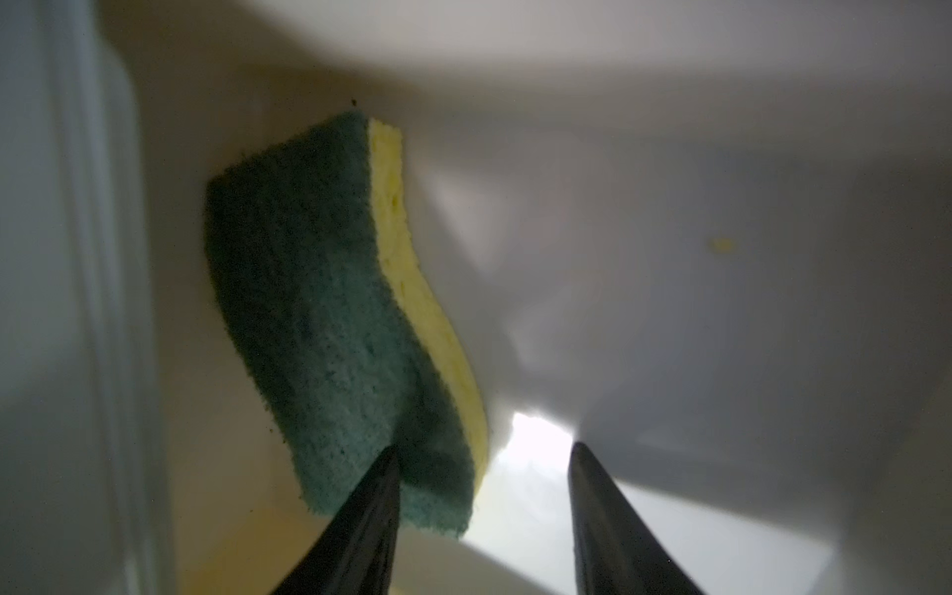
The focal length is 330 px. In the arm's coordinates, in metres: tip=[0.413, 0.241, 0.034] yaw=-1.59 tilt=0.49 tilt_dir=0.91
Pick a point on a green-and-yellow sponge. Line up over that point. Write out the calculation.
Green-and-yellow sponge: pixel (345, 339)
Going straight down, the gripper lands at: (484, 463)
Error right in the image ≈ -0.040 m
Error up in the image ≈ 0.034 m
Image right, in the arm's axes = (cos(yaw), sin(yaw)) = (cos(-1.59), sin(-1.59)) = (-0.019, -1.000)
Image up, in the arm's axes = (-sin(yaw), cos(yaw)) = (1.000, -0.019)
Move = error right * image right + error up * image up = -0.040 * (-0.019, -1.000) + 0.034 * (1.000, -0.019) = (0.035, 0.039) m
New position = tip + move = (0.413, 0.241) + (0.035, 0.039) = (0.448, 0.280) m
Length of the move = sqrt(0.035^2 + 0.039^2) = 0.052 m
Already lined up (within 0.02 m)? 0.052 >= 0.02, so no
